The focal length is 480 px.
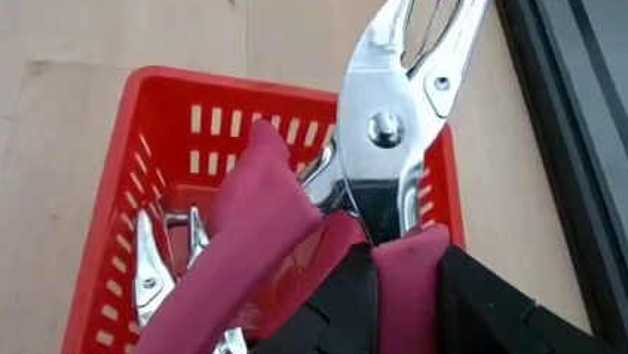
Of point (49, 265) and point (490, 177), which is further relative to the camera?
point (490, 177)

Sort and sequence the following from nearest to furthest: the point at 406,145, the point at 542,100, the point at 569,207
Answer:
the point at 406,145 → the point at 569,207 → the point at 542,100

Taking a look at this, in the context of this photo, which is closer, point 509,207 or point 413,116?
point 413,116

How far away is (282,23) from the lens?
263 mm

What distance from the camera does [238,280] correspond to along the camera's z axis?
3.57 inches

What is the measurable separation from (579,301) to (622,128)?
1.710 metres

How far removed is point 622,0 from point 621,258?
227.2cm

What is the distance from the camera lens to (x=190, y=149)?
0.592 feet

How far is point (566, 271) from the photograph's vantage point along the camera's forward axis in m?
0.233

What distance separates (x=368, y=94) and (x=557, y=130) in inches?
8.01

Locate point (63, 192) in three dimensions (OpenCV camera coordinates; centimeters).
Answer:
(-9.8, 0.6, 19.7)

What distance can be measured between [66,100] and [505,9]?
0.862 feet

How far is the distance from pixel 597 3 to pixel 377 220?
7.539 feet

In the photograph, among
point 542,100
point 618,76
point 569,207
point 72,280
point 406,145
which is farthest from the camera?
point 618,76

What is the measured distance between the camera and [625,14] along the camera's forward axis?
193.7 cm

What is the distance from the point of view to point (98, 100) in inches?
8.59

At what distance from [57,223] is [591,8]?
2.228m

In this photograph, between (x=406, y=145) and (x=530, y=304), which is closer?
(x=530, y=304)

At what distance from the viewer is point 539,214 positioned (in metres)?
0.245

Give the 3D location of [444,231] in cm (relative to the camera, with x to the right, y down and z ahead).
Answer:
(2.6, 1.1, 9.4)

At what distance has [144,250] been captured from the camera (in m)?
0.148

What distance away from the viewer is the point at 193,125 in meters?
0.175

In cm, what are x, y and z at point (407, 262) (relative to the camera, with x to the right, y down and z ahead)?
(1.8, 1.6, 8.9)
